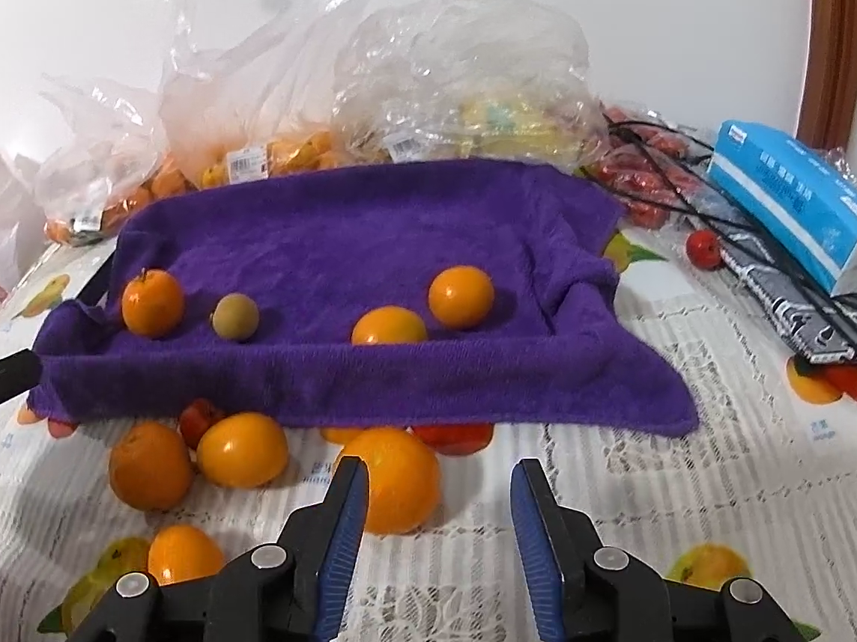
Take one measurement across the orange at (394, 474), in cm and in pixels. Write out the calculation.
True span ~ 4.1 cm
Edge pixels: (381, 427), (412, 532)
Span in pixels = sqrt((412 - 381)**2 + (532 - 427)**2) = 109 px
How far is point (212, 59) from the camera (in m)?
0.210
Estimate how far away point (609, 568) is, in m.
0.072
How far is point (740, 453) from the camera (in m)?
0.176
